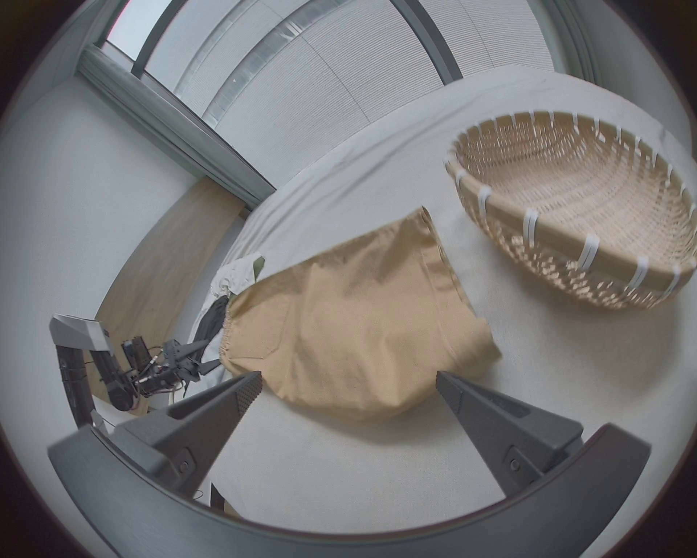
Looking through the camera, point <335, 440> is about 17 centimeters away.
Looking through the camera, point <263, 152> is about 109 centimeters away.
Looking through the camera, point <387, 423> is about 15 centimeters away.
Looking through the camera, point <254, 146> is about 105 centimeters away.
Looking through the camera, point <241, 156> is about 111 centimeters away.
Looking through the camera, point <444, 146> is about 31 centimeters away.
